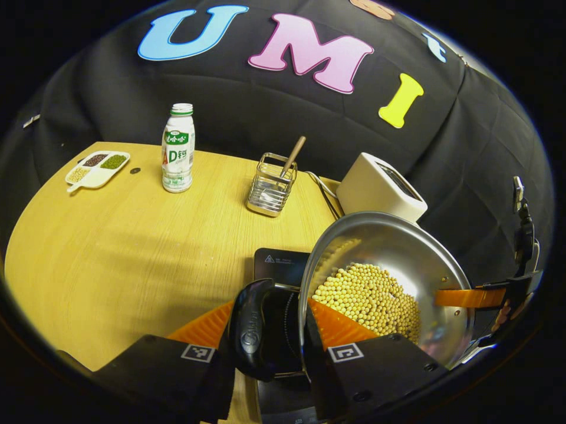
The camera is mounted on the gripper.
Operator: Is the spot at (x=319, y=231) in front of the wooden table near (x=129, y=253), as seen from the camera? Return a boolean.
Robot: False
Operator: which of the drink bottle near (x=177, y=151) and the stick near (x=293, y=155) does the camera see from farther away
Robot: The stick
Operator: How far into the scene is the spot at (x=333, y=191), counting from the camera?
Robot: 54.5 centimetres
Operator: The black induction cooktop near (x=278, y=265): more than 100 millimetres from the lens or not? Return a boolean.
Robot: True
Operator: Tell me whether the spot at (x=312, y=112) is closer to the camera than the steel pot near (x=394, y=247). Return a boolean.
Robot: False
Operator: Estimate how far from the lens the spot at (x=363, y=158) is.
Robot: 41.4 centimetres
